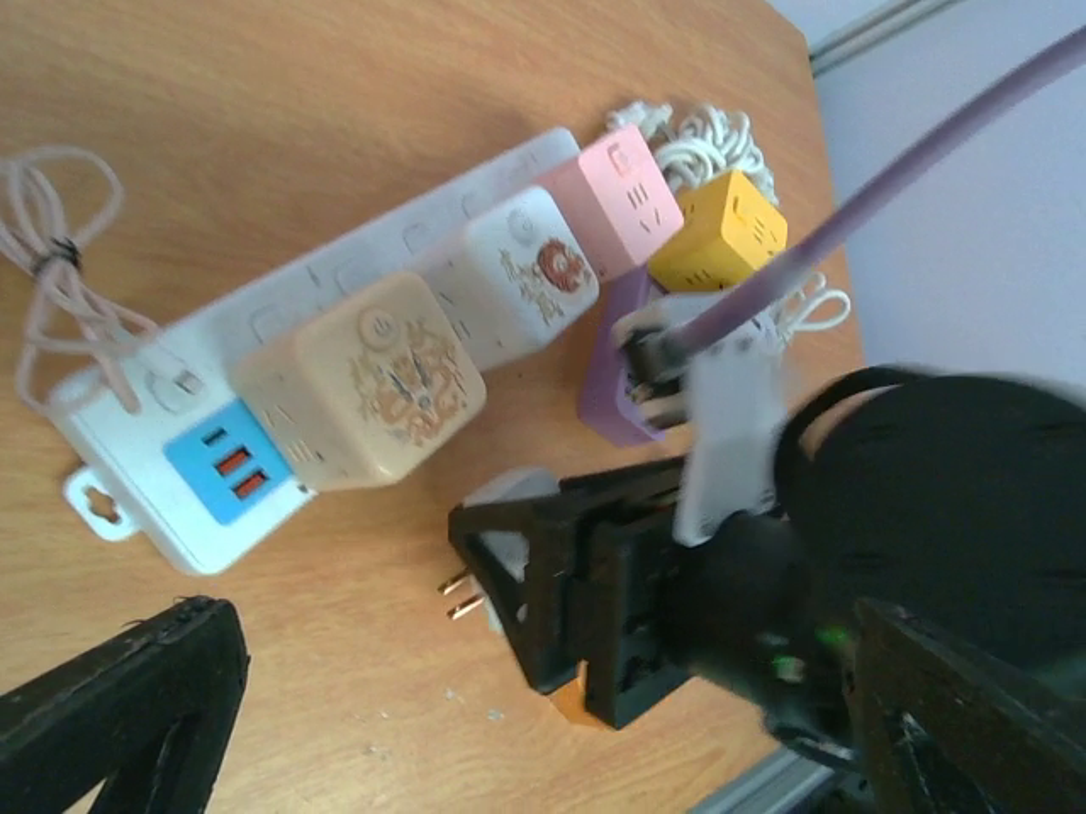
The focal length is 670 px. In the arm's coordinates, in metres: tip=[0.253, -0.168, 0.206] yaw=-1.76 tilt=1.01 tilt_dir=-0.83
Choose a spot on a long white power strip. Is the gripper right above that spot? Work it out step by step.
Long white power strip: at (201, 535)
Spot straight below the gripper: (158, 610)
Offset right in the image ≈ 0.001 m
Offset up in the image ≈ 0.025 m
Image right, in the arm's axes = (cos(yaw), sin(yaw)) = (cos(-1.76), sin(-1.76)) = (-0.188, -0.982)
Image up, in the arm's axes = (-sin(yaw), cos(yaw)) = (0.982, -0.188)
Move = offset right * image right + offset up * image up = 0.001 * (-0.188, -0.982) + 0.025 * (0.982, -0.188) = (0.024, -0.006) m
New position = tip + move = (0.253, -0.168) + (0.024, -0.006) = (0.277, -0.174) m
Distance to move = sqrt(0.024^2 + (-0.006)^2) = 0.025 m
Lined up (within 0.02 m)? 0.025 >= 0.02, so no
